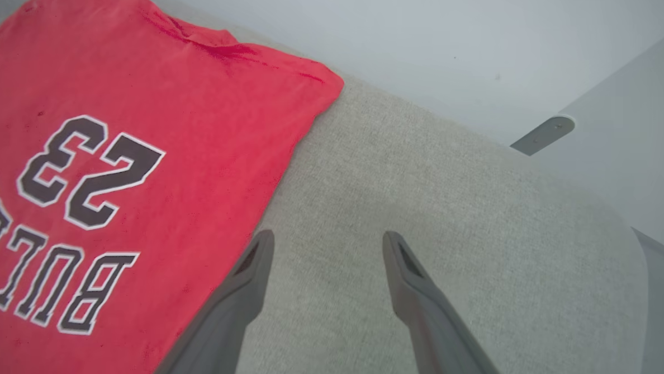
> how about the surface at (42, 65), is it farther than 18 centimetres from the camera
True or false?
True.
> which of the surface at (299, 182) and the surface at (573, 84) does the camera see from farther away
The surface at (573, 84), it's more distant.
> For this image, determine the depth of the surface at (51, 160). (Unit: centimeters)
Depth: 21.9 centimetres.
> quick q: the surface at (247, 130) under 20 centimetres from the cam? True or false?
False.
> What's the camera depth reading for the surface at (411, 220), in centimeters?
The camera is 25.0 centimetres from the surface at (411, 220).
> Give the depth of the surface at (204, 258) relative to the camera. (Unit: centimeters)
The surface at (204, 258) sits about 21.1 centimetres away.
